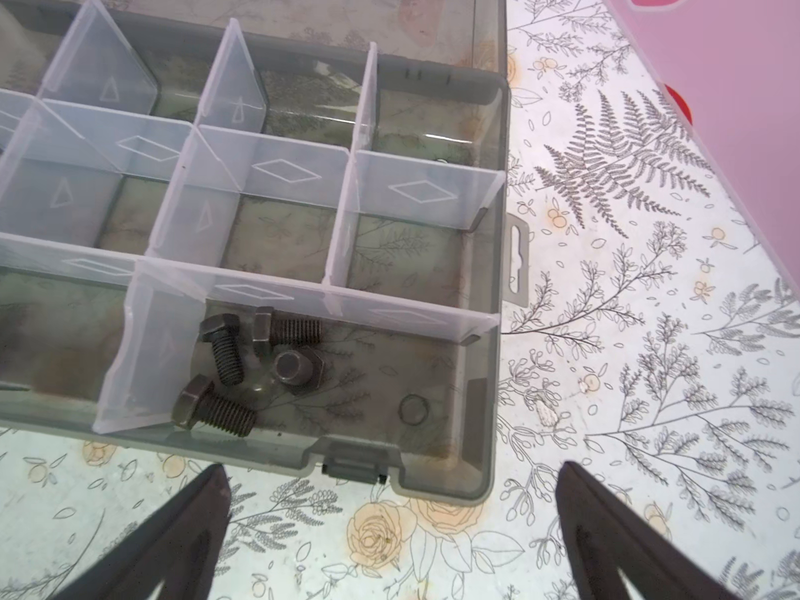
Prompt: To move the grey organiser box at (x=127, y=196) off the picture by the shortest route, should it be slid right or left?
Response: left

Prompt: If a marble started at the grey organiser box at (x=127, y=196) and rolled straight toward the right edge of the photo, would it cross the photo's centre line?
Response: yes

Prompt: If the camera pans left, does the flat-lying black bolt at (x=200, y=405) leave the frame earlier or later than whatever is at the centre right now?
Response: later

